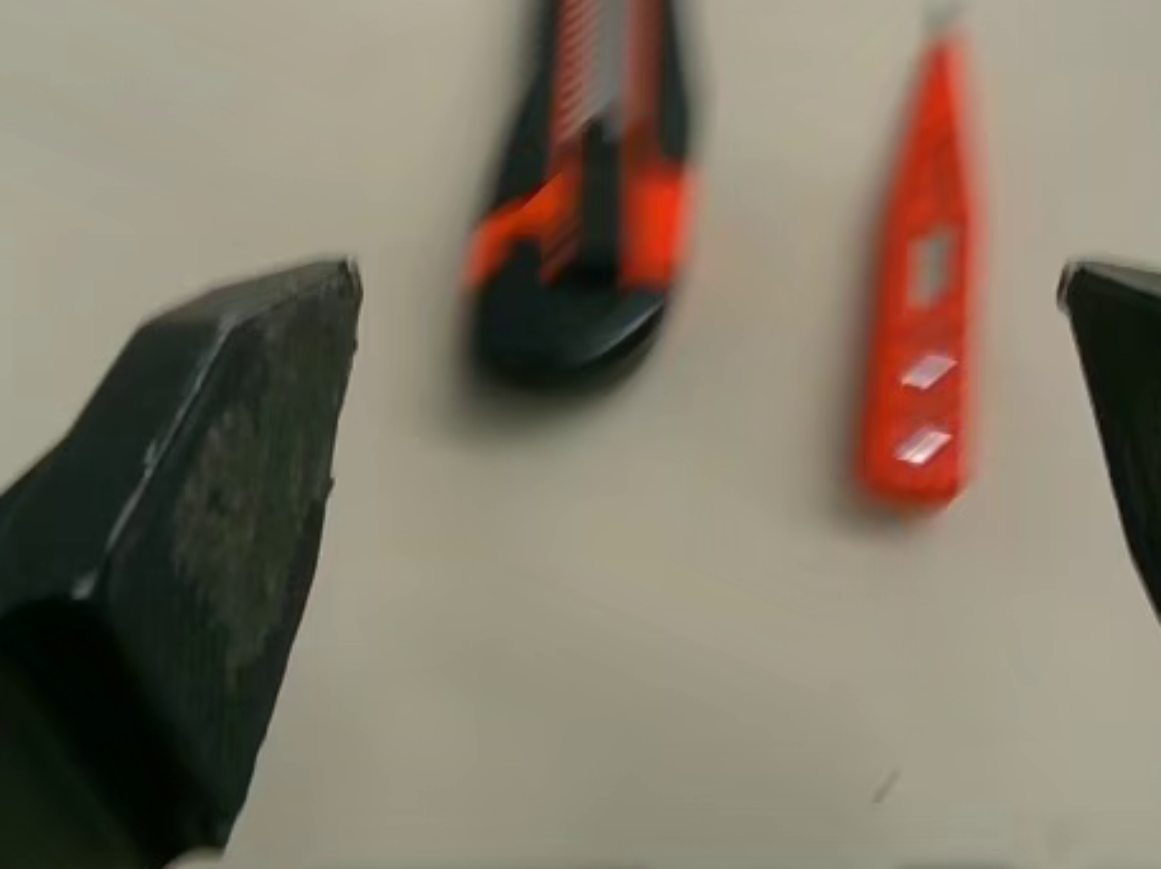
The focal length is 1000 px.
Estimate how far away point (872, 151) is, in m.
0.20
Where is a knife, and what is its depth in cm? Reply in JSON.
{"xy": [590, 204], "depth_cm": 17.5}
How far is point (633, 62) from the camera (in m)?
0.19
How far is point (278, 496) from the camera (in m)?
0.08
